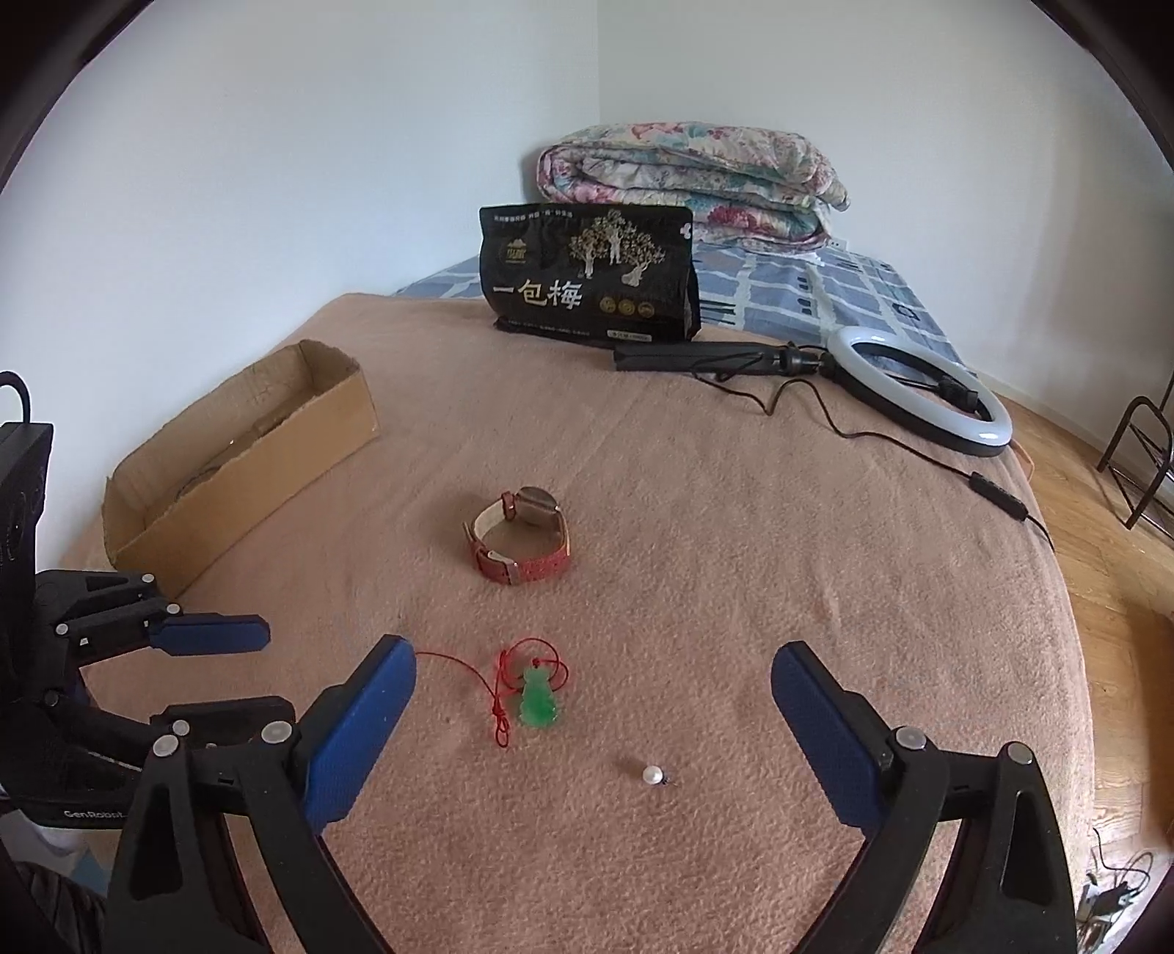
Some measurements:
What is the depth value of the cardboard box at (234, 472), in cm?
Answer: 24.0cm
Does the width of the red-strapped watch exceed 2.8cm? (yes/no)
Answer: Yes
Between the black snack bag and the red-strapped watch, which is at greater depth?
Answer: The black snack bag
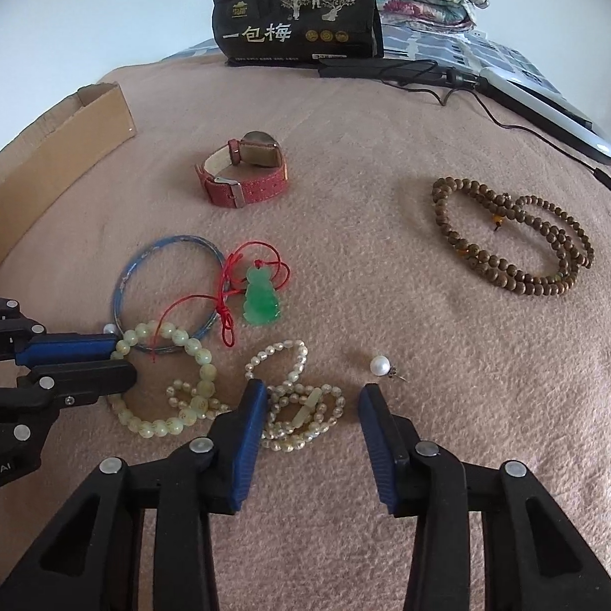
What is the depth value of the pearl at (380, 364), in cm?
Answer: 12.5cm
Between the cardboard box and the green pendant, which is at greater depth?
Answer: The cardboard box
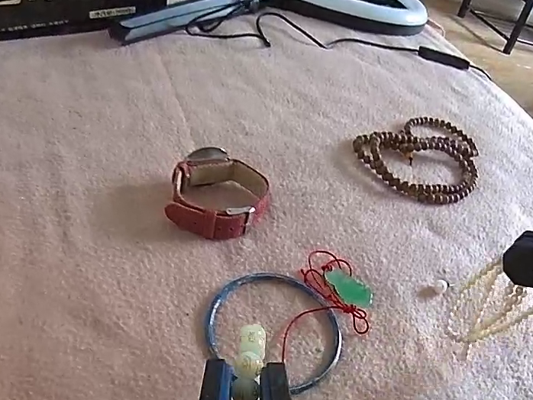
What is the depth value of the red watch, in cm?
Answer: 28.7cm
